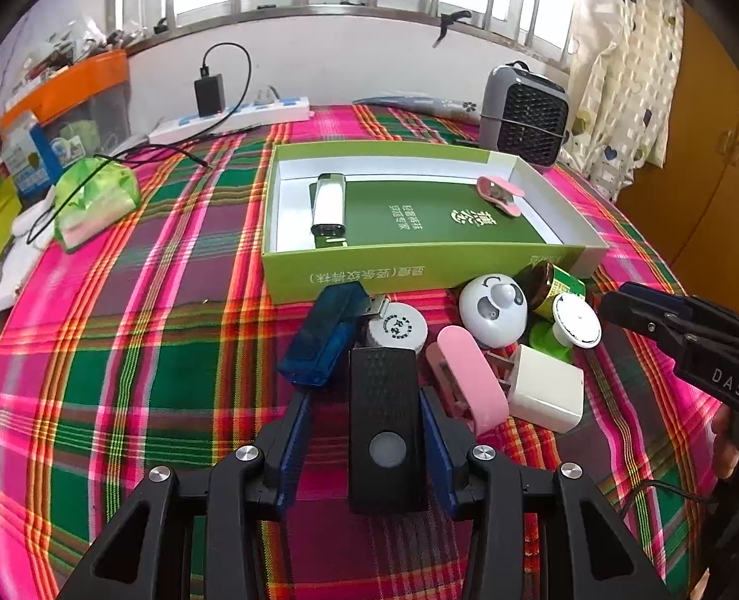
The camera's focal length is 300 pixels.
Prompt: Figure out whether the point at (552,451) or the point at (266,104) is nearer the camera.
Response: point at (552,451)

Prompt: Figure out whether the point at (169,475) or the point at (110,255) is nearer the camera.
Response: point at (169,475)

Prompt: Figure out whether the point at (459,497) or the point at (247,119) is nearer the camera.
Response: point at (459,497)

